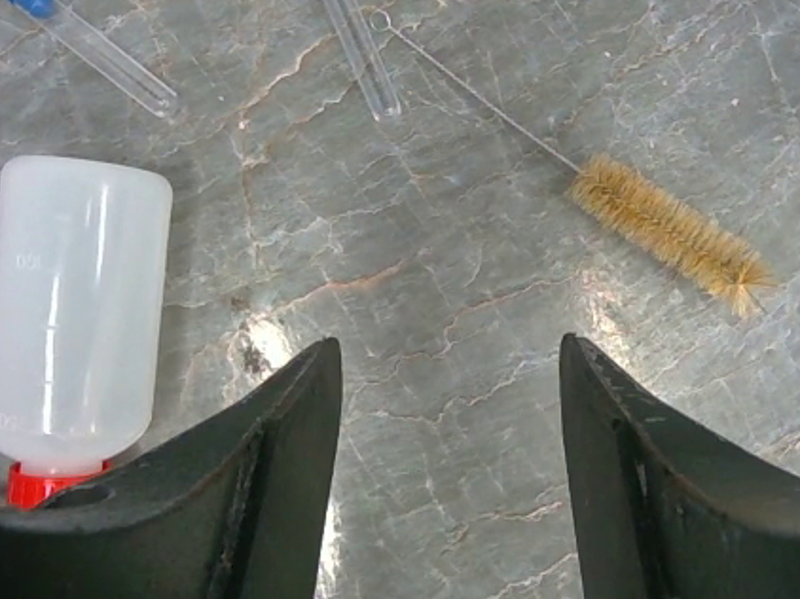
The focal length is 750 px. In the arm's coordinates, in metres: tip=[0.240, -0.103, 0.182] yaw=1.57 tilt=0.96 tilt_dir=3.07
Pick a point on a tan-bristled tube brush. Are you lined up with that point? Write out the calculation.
Tan-bristled tube brush: pixel (609, 190)
Where the gripper would land if lowered straight down: (417, 339)
Offset right in the picture ≈ 0.080 m
Offset up in the picture ≈ 0.062 m
Picture right, in the arm's axes = (cos(yaw), sin(yaw)) = (cos(1.57), sin(1.57)) = (0.001, 1.000)
Picture up, in the arm's axes = (-sin(yaw), cos(yaw)) = (-1.000, 0.001)
Move = offset right × picture right + offset up × picture up = 0.080 × (0.001, 1.000) + 0.062 × (-1.000, 0.001) = (-0.062, 0.080) m
Goal = tip + move = (0.240, -0.103) + (-0.062, 0.080) = (0.178, -0.023) m
Length of the move = √((-0.062)² + 0.080²) = 0.101 m
Lined up (within 0.02 m)? 0.101 ≥ 0.02, so no
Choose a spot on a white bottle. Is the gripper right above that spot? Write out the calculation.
White bottle: pixel (82, 224)
Where the gripper would land if lowered straight down: (417, 339)
Offset right in the picture ≈ -0.119 m
Offset up in the picture ≈ 0.042 m
Picture right, in the arm's axes = (cos(yaw), sin(yaw)) = (cos(1.57), sin(1.57)) = (0.001, 1.000)
Picture up, in the arm's axes = (-sin(yaw), cos(yaw)) = (-1.000, 0.001)
Move = offset right × picture right + offset up × picture up = -0.119 × (0.001, 1.000) + 0.042 × (-1.000, 0.001) = (-0.042, -0.119) m
Goal = tip + move = (0.240, -0.103) + (-0.042, -0.119) = (0.198, -0.222) m
Length of the move = √((-0.042)² + (-0.119)²) = 0.126 m
Lined up (within 0.02 m)? 0.126 ≥ 0.02, so no
